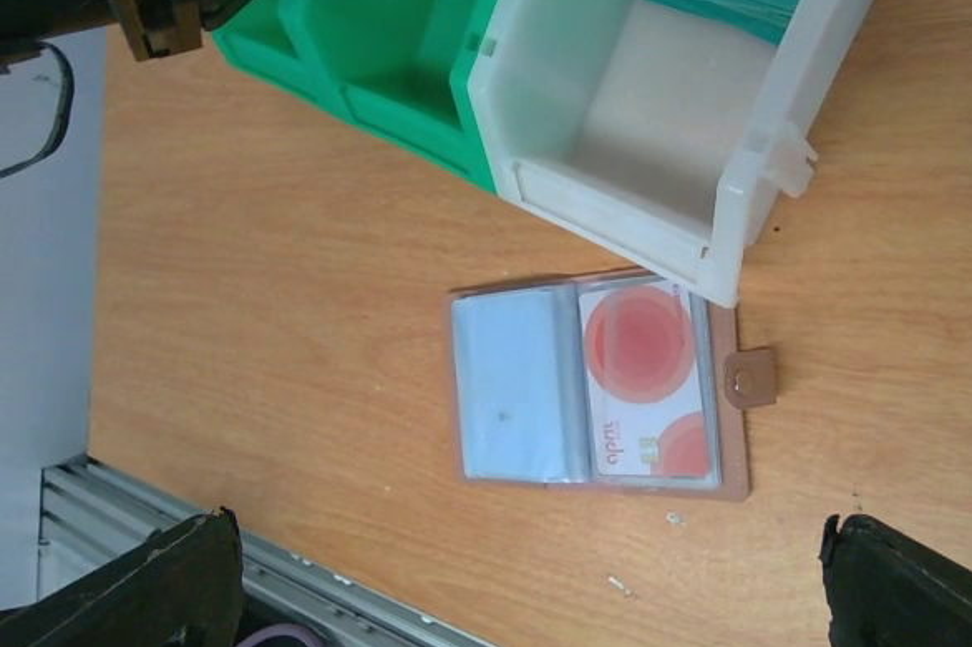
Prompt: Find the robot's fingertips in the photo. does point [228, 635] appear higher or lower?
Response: In the photo, point [228, 635] appears lower than the robot's fingertips.

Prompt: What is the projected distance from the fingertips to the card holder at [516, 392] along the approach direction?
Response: 21 centimetres along the approach axis.

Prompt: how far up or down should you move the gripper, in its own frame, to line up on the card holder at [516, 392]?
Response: Shift 10 centimetres down.

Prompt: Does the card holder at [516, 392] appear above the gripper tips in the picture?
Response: Yes.

